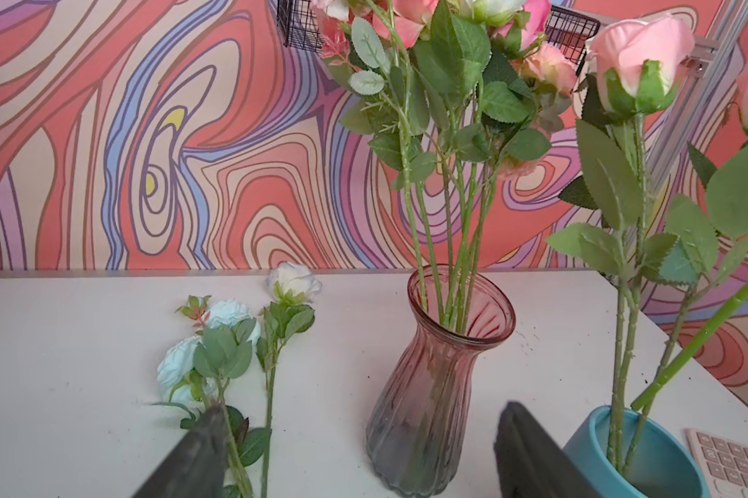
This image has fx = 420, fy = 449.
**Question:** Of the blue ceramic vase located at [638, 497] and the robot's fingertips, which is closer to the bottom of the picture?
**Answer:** The blue ceramic vase located at [638, 497] is closer to the bottom edge than the robot's fingertips.

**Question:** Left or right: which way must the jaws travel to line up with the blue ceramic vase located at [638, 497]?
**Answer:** Right, I think.

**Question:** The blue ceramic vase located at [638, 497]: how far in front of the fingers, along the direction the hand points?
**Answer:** Roughly 8.2 centimetres.

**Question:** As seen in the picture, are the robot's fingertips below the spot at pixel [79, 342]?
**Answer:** Yes.

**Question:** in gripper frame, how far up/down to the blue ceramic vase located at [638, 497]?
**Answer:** Move 17.4 centimetres down.

